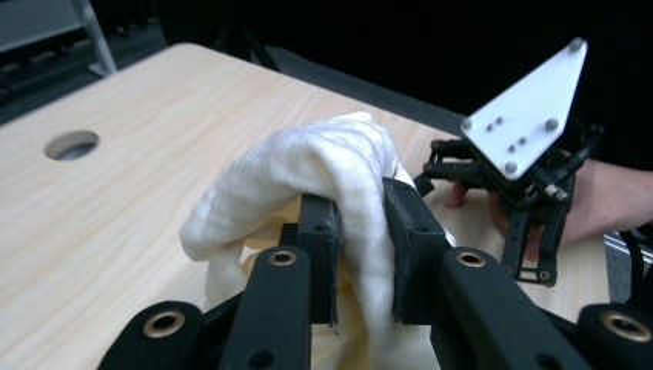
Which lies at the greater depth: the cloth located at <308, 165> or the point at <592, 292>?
point at <592, 292>
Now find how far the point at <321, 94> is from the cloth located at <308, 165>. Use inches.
14.8
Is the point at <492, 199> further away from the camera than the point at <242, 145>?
no
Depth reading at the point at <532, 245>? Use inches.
9.7
